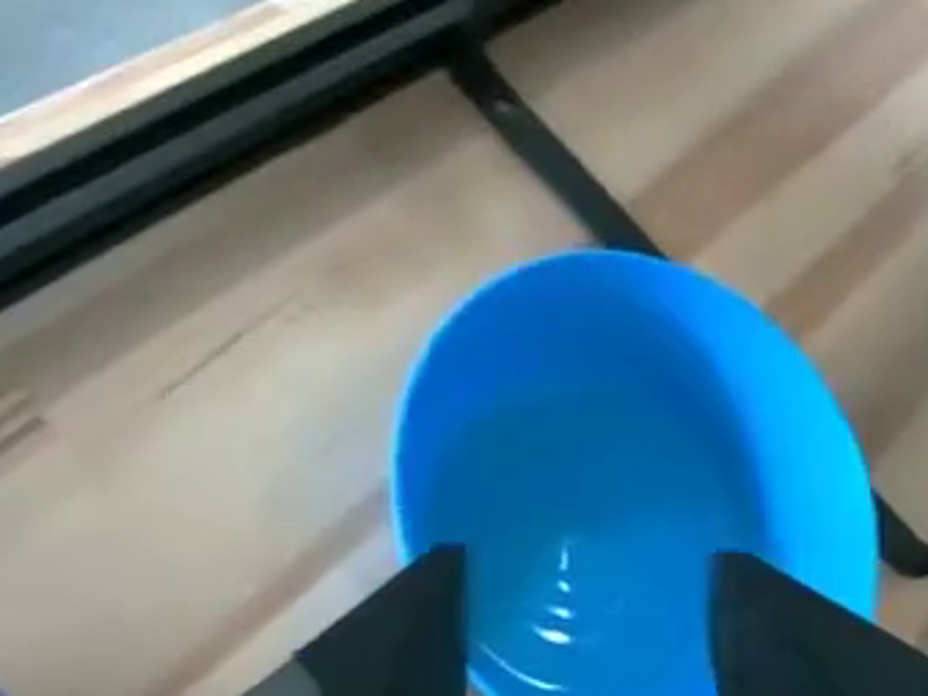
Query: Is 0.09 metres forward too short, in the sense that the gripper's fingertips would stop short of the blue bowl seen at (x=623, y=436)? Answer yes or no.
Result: yes
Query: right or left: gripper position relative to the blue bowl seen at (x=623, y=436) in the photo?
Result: left
